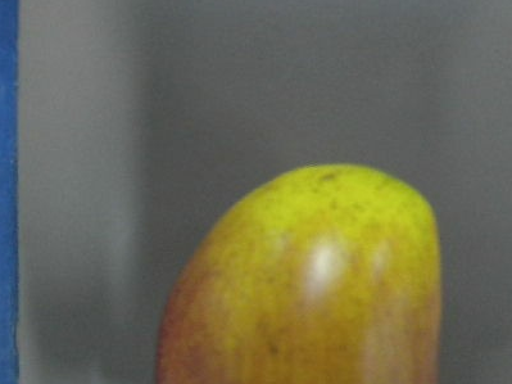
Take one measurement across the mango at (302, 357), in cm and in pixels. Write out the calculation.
Physical size: about 6.2 cm
Edge pixels: (158, 357), (436, 357)
Apparent size = 436 - 158 = 278 px
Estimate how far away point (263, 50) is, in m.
0.158
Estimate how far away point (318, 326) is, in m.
0.118
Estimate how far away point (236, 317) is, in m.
0.122
